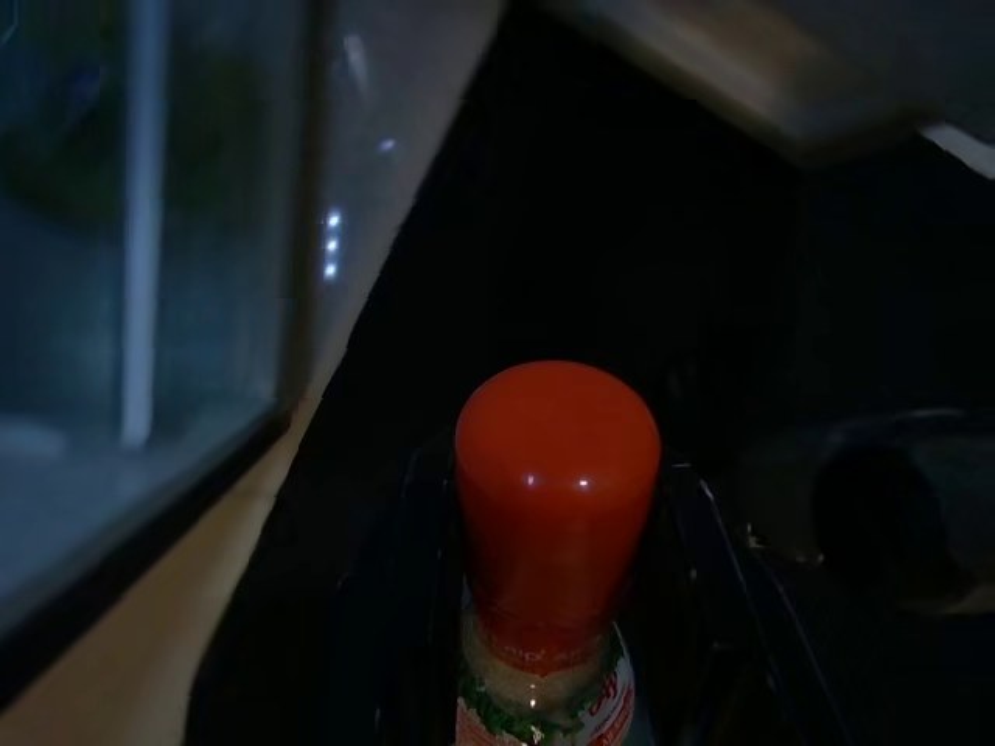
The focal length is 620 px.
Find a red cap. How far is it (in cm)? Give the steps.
Location: (557, 442)
Edge pixels: (465, 517), (645, 517)
Span in pixels = 645 − 465 = 180 px
True span ≈ 2.1 cm
Distance = focal length × true span ÷ span in pixels = 620 × 2.1 ÷ 180 = 7.2 cm
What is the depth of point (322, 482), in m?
0.579
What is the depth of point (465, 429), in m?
0.074
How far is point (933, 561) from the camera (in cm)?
27.5
